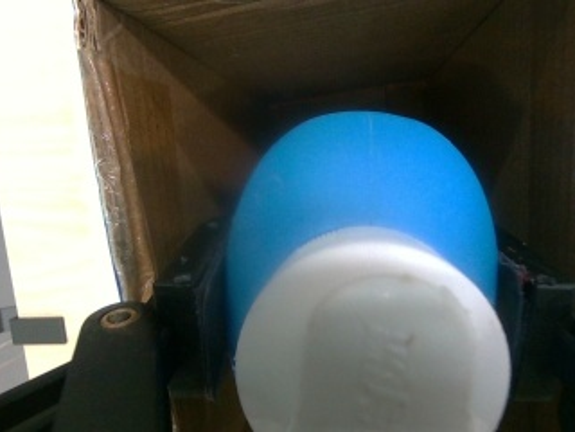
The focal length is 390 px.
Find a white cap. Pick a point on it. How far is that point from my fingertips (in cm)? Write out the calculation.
Where the fingertips would meet: pixel (343, 239), depth ≈ 11.2 cm
White cap: pixel (372, 351), depth ≈ 5.7 cm
Forward = object depth - fingertip depth = 5.7 - 11.2 = -5.5 cm
Right of the fingertips ≈ -0.1 cm
Down from the fingertips ≈ 1.3 cm
Total distance = √(forward² + right² + down²) = √((-5.5)² + (-0.1)² + 1.3²) = 5.7 cm
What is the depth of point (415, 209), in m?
0.07
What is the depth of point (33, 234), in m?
0.28
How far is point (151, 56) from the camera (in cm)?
8.8
